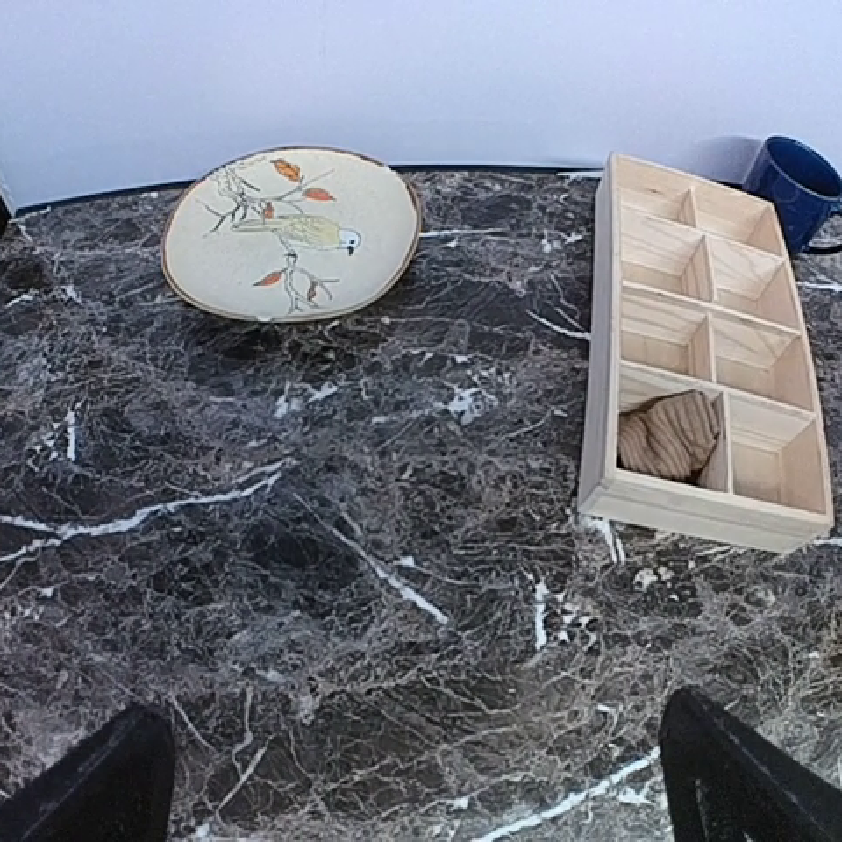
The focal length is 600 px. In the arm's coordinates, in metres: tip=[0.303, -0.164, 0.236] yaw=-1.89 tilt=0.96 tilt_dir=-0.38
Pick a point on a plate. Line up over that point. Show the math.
Plate: pixel (300, 232)
Spot straight below the gripper: (384, 745)
Offset right in the image ≈ -0.068 m
Offset up in the image ≈ 0.356 m
Image right, in the arm's axes = (cos(yaw), sin(yaw)) = (cos(-1.89), sin(-1.89)) = (-0.314, -0.949)
Image up, in the arm's axes = (-sin(yaw), cos(yaw)) = (0.949, -0.314)
Move = offset right * image right + offset up * image up = -0.068 * (-0.314, -0.949) + 0.356 * (0.949, -0.314) = (0.359, -0.047) m
New position = tip + move = (0.303, -0.164) + (0.359, -0.047) = (0.662, -0.211) m
Distance to move = sqrt(0.359^2 + (-0.047)^2) = 0.362 m
Already lined up (within 0.02 m)? 0.362 >= 0.02, so no
